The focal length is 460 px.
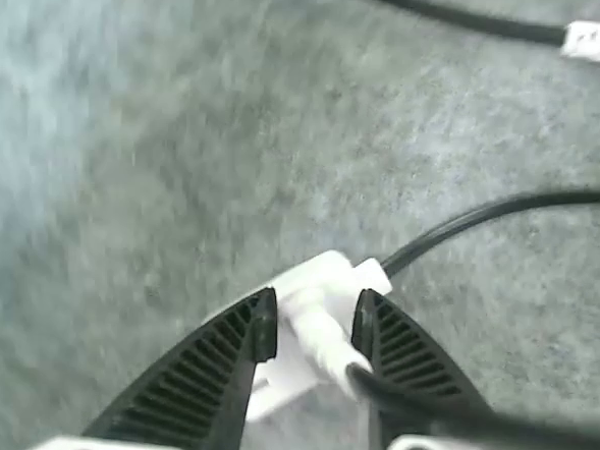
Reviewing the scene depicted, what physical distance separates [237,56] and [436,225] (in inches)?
3.09

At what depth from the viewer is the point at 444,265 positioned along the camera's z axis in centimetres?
14.4

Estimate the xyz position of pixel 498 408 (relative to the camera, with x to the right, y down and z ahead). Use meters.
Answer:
(0.063, 0.059, 0.148)

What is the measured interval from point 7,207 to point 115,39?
6.1 cm

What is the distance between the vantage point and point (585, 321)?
144mm

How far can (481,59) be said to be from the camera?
0.450ft

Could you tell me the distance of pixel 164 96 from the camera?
5.47 inches

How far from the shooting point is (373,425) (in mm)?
85

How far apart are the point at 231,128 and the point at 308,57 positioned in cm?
3.1

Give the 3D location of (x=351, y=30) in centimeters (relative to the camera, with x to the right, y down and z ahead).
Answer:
(1.5, -5.7, 13.7)

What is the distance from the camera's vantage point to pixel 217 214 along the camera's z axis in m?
0.14

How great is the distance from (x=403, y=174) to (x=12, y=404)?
5.77 inches

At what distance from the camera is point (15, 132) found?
5.52 inches

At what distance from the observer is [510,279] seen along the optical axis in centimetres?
14.3

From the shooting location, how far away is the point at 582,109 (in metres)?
0.14

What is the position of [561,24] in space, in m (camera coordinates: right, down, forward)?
(0.077, -0.059, 0.135)

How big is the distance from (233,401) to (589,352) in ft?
0.38

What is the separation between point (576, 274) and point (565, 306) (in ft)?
0.04
